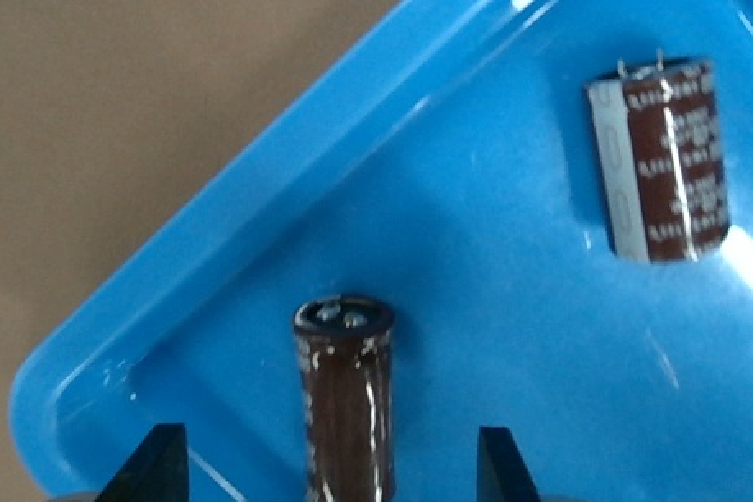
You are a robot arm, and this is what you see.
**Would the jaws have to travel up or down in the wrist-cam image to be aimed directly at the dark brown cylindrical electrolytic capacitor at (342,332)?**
up

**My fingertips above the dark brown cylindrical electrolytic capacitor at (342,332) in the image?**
no

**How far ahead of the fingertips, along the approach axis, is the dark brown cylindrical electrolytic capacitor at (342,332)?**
0.011 m

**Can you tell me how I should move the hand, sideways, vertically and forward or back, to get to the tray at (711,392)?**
right by 0.116 m, up by 0.010 m, forward by 0.032 m

